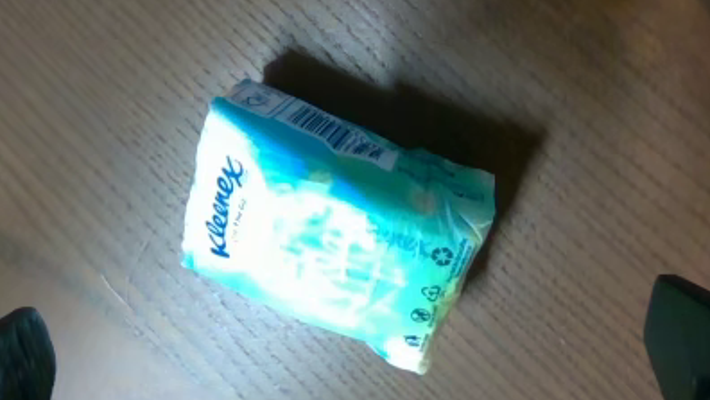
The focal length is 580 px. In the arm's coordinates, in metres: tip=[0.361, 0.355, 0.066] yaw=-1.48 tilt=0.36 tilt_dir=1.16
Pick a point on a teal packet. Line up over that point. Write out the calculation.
Teal packet: pixel (339, 221)
Going straight down, the gripper lands at: (388, 242)
Error right in the image: about -0.012 m
Error up in the image: about 0.004 m
Image right, in the arm's axes = (cos(yaw), sin(yaw)) = (cos(-1.48), sin(-1.48)) = (0.091, -0.996)
Image up, in the arm's axes = (-sin(yaw), cos(yaw)) = (0.996, 0.091)
Move = error right * image right + error up * image up = -0.012 * (0.091, -0.996) + 0.004 * (0.996, 0.091) = (0.003, 0.012) m
Goal = tip + move = (0.361, 0.355) + (0.003, 0.012) = (0.364, 0.367) m
Length of the move = sqrt(0.003^2 + 0.012^2) = 0.012 m
Lined up to begin with (within 0.02 m)? 0.012 < 0.02, so yes
